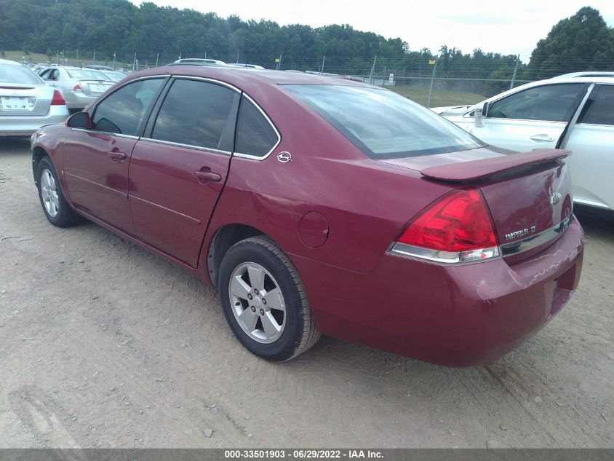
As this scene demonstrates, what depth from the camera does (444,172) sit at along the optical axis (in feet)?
6.91

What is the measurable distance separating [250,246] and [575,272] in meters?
1.79

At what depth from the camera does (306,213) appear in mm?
2381

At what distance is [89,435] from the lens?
2.23m

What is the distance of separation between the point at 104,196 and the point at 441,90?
14062mm

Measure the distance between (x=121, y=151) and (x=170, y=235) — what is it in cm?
83

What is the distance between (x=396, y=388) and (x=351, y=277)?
0.81 meters

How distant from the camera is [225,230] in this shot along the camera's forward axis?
9.68 ft

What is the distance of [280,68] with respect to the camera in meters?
24.3

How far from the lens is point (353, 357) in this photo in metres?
2.93

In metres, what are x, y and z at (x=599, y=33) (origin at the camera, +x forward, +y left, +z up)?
(28.21, -16.93, 11.40)

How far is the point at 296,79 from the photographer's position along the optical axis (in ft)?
10.6

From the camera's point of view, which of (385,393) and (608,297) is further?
(608,297)

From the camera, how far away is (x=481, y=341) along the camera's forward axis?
6.85 ft

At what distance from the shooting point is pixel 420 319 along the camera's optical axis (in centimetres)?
212

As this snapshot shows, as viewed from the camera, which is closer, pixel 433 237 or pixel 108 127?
pixel 433 237

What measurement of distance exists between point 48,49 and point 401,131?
5493cm

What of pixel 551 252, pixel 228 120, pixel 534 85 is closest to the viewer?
pixel 551 252

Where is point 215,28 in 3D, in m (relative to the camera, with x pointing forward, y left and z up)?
(35.85, 6.71, 14.86)

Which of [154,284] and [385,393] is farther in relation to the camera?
[154,284]

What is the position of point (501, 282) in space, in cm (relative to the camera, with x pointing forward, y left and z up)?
(207, -83, -22)

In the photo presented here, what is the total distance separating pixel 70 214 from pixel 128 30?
145ft

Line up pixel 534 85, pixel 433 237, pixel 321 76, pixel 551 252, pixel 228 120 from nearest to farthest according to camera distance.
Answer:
pixel 433 237, pixel 551 252, pixel 228 120, pixel 321 76, pixel 534 85
